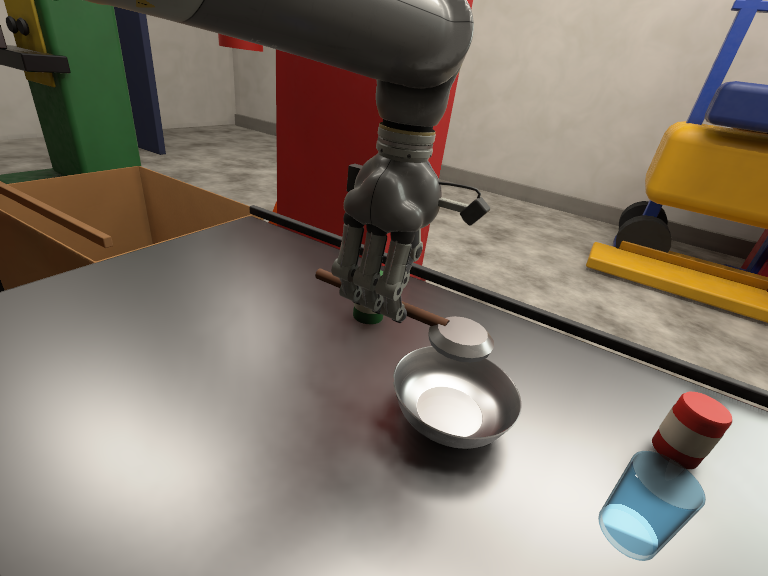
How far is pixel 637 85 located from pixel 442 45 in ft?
15.825

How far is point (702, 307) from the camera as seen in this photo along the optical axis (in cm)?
294.7

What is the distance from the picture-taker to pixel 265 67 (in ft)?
20.353

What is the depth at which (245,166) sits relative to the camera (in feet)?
15.384

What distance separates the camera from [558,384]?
2.216 feet

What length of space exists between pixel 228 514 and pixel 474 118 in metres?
5.241

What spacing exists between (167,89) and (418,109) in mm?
6769

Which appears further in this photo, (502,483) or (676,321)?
(676,321)

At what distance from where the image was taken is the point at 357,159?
1.783 metres

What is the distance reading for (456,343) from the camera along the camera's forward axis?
45.3 centimetres

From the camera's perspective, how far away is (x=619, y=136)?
13.993ft

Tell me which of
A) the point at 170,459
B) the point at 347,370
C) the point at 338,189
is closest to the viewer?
the point at 170,459

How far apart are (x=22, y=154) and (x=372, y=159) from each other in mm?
5288

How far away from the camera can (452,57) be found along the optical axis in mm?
347

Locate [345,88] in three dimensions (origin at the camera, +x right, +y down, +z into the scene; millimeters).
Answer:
(-162, -841, 1682)

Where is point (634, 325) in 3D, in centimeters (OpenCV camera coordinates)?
(162.7, 24.4, 259.1)

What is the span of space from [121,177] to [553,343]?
2.364m

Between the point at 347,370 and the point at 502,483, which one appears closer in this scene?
the point at 502,483

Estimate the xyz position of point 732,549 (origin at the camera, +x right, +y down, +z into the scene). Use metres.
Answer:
(0.402, 0.302, 0.461)

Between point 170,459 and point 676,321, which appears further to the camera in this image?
point 676,321

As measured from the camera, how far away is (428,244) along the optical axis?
10.942 feet

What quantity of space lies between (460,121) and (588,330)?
4802 mm

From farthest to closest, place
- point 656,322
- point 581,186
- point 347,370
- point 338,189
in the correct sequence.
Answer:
point 581,186
point 656,322
point 338,189
point 347,370
